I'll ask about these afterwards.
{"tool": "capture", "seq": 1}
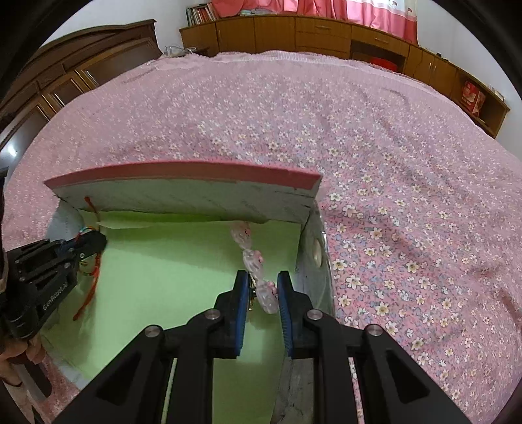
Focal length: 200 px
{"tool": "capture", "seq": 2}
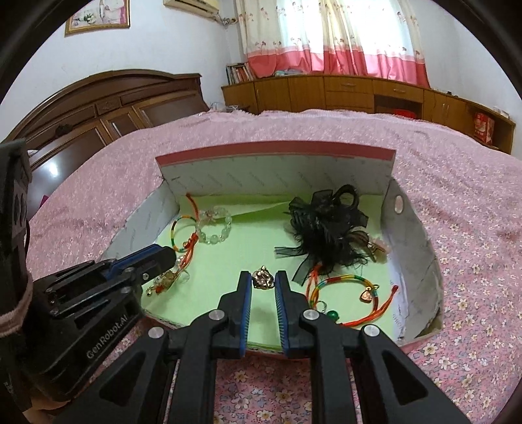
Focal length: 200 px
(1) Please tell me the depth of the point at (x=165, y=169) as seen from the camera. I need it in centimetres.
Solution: Around 23.0 centimetres.
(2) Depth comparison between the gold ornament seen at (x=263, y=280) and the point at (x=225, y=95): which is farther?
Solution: The point at (x=225, y=95).
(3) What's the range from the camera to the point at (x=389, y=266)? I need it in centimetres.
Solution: Around 15.3 centimetres.
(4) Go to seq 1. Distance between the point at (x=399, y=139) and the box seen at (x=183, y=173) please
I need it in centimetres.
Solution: Around 27.1 centimetres.
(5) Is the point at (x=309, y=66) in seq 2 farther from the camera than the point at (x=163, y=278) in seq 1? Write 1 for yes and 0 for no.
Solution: 1
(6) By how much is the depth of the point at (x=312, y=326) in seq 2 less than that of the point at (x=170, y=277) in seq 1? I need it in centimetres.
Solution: 8.0 centimetres.
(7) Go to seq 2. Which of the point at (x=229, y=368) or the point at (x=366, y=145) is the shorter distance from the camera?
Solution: The point at (x=229, y=368).
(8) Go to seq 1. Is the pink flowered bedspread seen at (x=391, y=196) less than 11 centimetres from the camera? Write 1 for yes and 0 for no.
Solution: 0
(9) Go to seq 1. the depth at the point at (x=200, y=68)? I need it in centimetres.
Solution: Around 58.6 centimetres.
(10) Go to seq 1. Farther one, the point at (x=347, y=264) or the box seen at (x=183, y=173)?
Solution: The point at (x=347, y=264).
